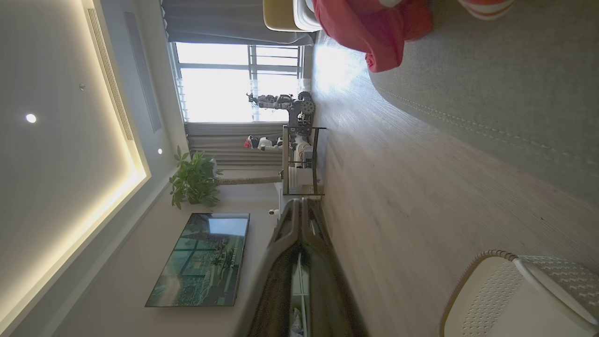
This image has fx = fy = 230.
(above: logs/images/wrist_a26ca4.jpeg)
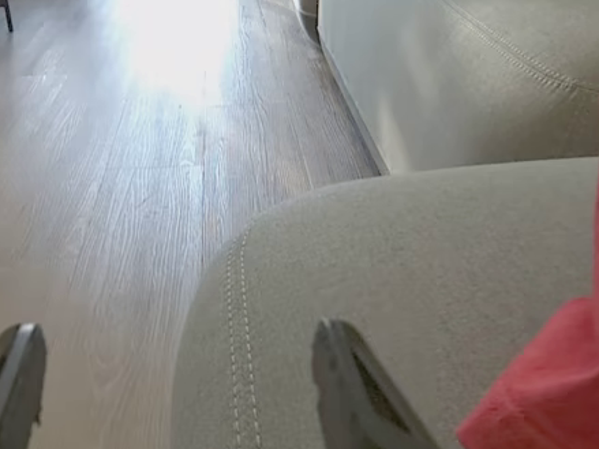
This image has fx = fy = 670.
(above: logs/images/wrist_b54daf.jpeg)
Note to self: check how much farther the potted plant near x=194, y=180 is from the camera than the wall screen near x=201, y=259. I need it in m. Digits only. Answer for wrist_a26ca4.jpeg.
0.79

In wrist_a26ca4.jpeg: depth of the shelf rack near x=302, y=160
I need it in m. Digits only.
3.02

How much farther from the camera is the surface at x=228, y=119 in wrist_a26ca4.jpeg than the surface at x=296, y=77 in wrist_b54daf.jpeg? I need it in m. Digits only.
2.33

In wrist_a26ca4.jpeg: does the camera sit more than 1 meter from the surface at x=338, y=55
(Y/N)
Y

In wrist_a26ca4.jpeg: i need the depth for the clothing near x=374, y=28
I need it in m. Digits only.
0.26

